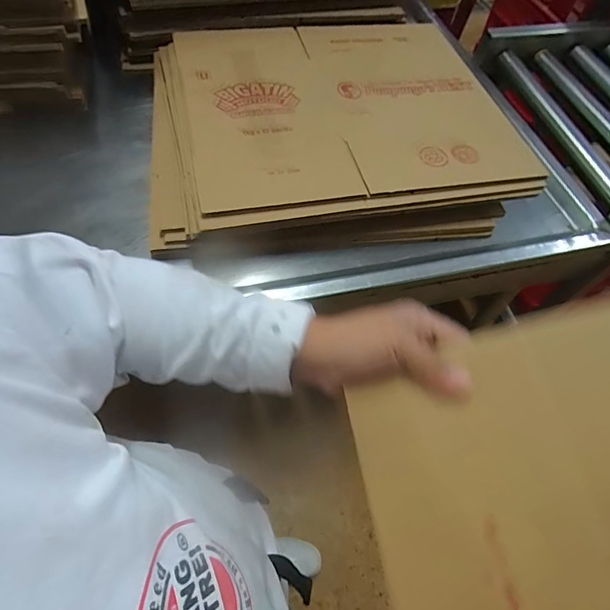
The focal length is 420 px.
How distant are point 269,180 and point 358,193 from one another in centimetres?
13.5

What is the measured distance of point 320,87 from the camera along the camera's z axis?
0.761 m

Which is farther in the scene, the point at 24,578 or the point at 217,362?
the point at 217,362

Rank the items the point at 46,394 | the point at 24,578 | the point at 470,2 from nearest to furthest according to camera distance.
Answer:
the point at 24,578, the point at 46,394, the point at 470,2

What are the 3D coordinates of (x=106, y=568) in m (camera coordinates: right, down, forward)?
(-0.079, 0.105, 0.168)

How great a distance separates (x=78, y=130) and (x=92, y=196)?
214mm

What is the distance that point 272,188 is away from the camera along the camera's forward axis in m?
0.620

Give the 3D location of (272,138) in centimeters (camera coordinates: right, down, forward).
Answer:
(-5.4, -27.2, 68.4)

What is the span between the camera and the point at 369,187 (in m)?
0.634

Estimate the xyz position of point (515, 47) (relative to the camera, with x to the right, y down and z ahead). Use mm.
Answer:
(485, -594, 968)

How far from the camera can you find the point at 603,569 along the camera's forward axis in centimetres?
23.3

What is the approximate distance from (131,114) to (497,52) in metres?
0.827

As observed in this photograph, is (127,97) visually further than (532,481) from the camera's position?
Yes

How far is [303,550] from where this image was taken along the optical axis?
1109 millimetres

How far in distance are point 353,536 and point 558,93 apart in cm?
130.0

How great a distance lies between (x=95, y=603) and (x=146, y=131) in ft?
2.704

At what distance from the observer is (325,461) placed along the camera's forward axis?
1335 millimetres

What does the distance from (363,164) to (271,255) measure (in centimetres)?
20.1

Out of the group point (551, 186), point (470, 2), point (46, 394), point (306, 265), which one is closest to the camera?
point (46, 394)

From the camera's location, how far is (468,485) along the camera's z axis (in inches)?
10.40

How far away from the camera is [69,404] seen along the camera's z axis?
0.205m

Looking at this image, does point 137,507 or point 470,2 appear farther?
point 470,2

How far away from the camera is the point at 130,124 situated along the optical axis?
82.8 centimetres
